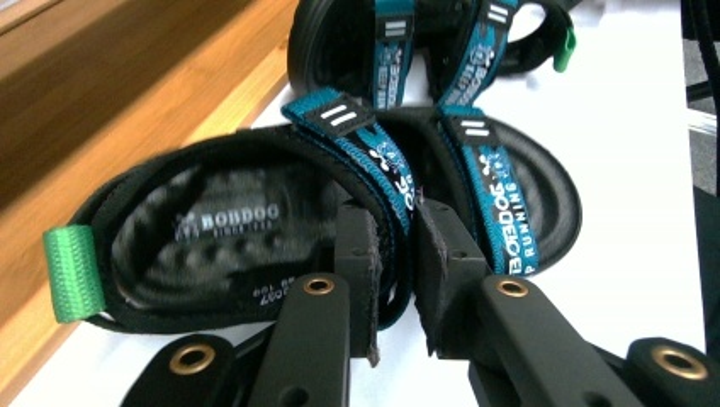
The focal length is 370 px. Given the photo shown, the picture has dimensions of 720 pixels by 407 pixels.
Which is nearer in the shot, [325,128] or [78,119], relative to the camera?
[325,128]

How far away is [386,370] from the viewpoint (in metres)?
0.153

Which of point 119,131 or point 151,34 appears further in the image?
point 151,34

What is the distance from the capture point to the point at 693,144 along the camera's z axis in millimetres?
1069

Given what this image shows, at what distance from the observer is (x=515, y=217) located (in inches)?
4.45

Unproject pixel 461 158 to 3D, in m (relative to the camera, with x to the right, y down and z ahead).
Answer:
(0.034, -0.015, 0.123)

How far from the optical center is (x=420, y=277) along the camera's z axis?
9.4cm

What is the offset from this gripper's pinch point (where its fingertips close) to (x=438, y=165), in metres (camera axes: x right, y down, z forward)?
(0.019, -0.021, 0.020)

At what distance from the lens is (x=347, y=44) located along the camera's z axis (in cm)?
21.1

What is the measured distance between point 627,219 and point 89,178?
0.288 m

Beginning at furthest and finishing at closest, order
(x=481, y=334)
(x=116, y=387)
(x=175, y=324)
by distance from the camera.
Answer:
(x=116, y=387) > (x=175, y=324) > (x=481, y=334)

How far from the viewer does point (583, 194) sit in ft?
0.664

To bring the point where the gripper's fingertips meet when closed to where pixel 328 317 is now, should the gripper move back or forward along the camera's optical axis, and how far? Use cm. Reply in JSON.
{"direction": "back", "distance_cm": 5.2}

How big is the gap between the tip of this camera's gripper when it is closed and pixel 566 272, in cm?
11.3

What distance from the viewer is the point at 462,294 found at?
0.256 feet

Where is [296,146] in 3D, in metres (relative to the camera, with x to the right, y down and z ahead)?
(-0.019, -0.017, 0.110)

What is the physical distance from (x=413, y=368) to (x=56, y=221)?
185 mm

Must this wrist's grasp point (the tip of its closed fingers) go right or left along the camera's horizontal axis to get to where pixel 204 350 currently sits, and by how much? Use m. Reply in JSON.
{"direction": "left", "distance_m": 0.034}

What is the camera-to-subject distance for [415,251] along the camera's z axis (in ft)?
0.329

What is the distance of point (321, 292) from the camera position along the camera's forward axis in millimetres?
69

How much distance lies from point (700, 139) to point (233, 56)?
4.482 ft

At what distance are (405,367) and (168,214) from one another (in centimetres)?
11.0

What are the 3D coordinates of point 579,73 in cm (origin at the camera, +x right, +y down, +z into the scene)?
(15.5, -9.2, 25.9)

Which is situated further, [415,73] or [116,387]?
[415,73]

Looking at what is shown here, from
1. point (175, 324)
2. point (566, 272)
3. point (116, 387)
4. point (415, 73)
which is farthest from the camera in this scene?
point (415, 73)

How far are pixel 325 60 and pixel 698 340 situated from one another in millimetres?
224

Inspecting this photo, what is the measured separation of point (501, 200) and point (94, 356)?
0.173 metres
